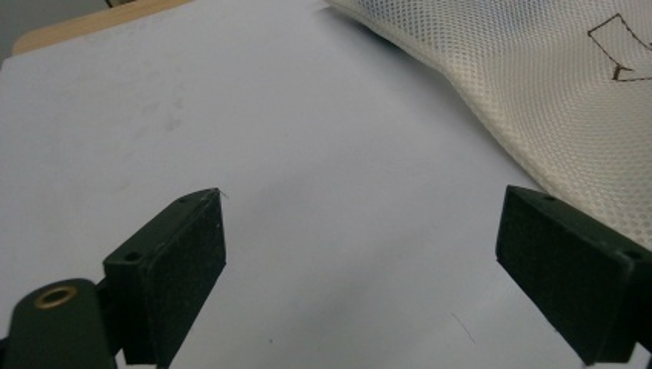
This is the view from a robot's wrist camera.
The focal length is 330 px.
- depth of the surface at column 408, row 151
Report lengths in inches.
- Around 7.8 inches.
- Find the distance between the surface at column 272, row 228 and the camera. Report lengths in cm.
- Around 17.5 centimetres.
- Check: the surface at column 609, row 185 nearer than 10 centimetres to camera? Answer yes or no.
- No.
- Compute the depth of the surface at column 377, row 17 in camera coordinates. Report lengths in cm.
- Around 24.3 centimetres.
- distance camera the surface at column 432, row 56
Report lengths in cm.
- Around 20.9 centimetres.
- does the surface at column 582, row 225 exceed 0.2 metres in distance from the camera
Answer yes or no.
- No.
